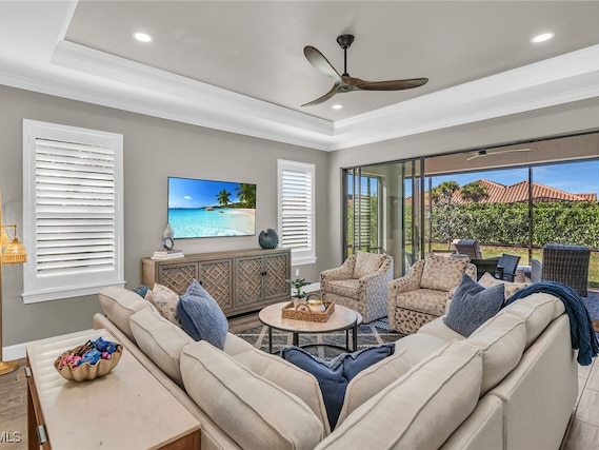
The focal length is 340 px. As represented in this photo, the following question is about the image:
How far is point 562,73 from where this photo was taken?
357 cm

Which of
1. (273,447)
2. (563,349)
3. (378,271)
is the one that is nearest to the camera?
(273,447)

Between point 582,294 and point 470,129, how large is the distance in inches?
114

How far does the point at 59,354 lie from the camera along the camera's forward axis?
1.51 meters

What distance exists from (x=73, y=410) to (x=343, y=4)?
9.31ft

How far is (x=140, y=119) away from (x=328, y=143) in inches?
128

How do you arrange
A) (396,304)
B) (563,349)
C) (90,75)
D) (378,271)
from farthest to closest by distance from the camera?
(378,271) → (396,304) → (90,75) → (563,349)

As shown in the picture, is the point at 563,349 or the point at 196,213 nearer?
the point at 563,349

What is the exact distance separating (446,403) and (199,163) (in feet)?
14.0

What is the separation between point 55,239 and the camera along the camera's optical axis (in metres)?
3.42

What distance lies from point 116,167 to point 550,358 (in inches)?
162

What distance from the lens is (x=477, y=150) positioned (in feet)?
15.4

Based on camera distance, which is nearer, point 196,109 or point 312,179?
point 196,109

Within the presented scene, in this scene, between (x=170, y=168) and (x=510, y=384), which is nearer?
(x=510, y=384)

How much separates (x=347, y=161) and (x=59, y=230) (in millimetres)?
4465

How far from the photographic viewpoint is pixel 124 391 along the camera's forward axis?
118cm

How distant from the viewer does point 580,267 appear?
4.97 m

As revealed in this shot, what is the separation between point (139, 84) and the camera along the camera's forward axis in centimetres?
351

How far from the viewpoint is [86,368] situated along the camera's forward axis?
4.04ft

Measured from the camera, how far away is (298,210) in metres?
5.97

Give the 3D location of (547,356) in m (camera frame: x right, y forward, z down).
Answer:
(1.18, 1.70, 0.63)

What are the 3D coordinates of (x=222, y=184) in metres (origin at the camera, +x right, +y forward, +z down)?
(-1.09, 4.84, -0.57)

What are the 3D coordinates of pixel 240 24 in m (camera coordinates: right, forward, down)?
(-0.48, 2.76, -1.61)
